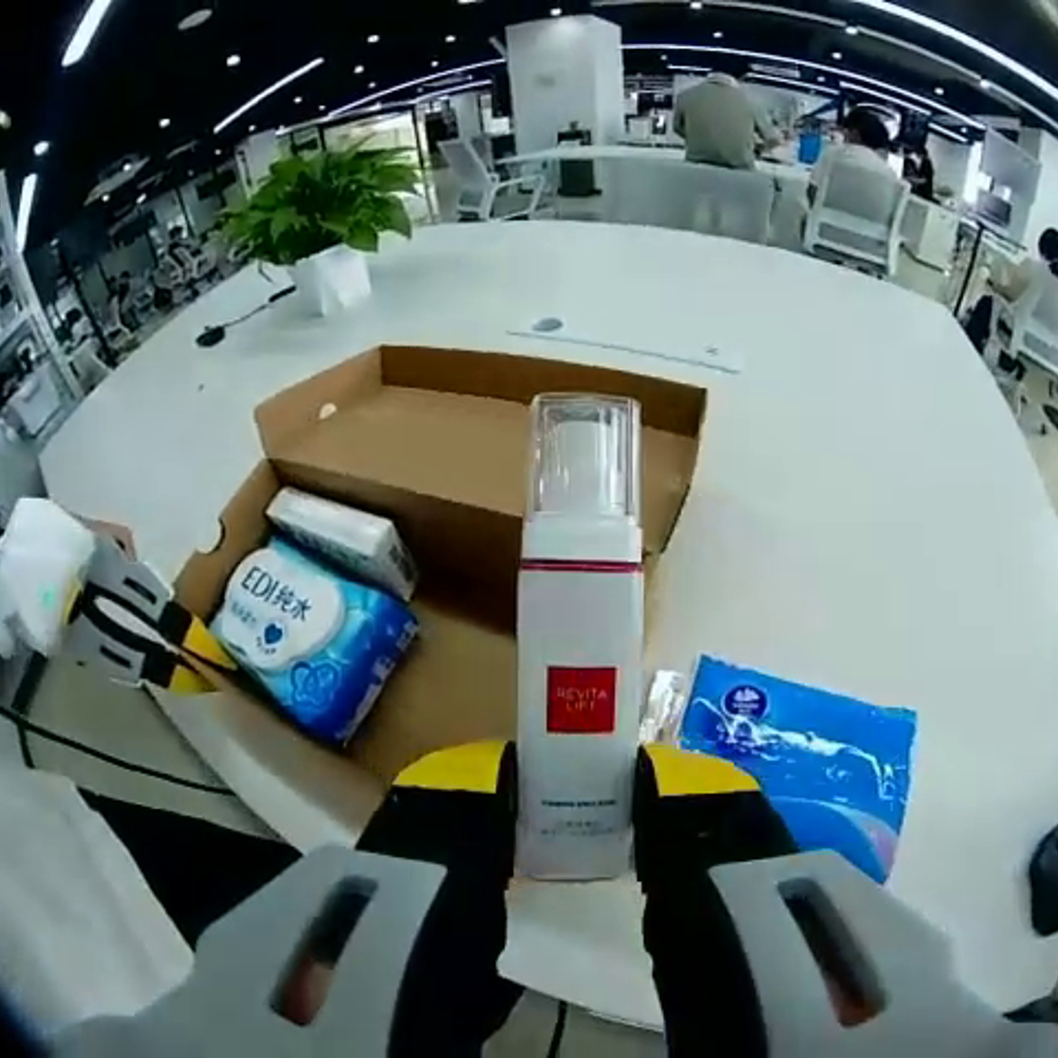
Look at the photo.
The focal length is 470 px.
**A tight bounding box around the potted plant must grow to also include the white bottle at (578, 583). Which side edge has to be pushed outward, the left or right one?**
right

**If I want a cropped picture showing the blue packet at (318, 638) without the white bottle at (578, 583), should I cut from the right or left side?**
right

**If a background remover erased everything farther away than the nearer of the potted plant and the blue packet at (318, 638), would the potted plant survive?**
no

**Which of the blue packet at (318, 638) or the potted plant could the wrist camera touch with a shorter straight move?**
the blue packet

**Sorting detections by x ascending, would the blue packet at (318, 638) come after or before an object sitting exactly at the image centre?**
before

